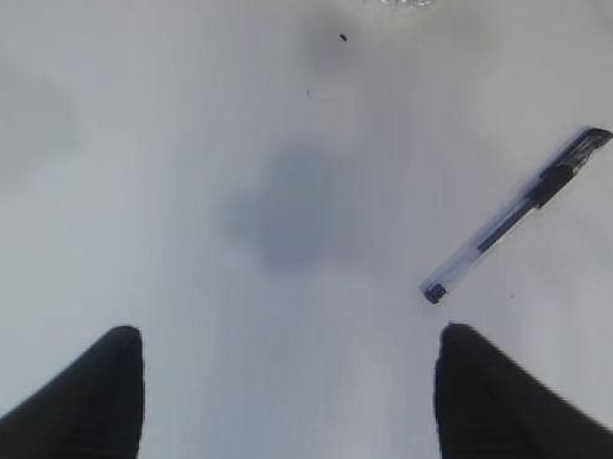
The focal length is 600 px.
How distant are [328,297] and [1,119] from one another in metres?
0.18

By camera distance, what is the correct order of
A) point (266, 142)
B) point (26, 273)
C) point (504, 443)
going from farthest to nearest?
1. point (266, 142)
2. point (26, 273)
3. point (504, 443)

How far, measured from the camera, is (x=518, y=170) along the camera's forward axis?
1.151 ft

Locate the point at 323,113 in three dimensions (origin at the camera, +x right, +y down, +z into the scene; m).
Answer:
(0.009, -0.060, 0.315)

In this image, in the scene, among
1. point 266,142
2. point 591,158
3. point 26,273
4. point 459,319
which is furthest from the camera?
point 591,158

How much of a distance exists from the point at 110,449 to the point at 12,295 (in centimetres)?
19.3

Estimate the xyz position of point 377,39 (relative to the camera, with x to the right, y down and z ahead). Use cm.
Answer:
(3.8, -10.2, 32.6)

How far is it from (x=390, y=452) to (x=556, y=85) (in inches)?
8.97

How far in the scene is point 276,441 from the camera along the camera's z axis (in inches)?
11.86

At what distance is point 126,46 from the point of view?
0.28m

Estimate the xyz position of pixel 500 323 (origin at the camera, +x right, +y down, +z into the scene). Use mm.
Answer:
(107, 52, 344)

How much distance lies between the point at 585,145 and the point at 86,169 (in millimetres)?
277

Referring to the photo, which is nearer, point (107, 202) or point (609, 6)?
point (107, 202)

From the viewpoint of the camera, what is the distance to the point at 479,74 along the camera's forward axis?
0.34 m

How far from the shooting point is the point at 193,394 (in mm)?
289

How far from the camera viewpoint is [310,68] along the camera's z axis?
31.3 centimetres

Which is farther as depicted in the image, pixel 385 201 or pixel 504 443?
pixel 385 201

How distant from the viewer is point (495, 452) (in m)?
0.10

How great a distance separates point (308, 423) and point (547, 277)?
0.525ft

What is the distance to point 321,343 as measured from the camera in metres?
0.31

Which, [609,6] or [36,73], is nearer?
[36,73]

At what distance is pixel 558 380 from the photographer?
0.35 meters

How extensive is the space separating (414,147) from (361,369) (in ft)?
0.40
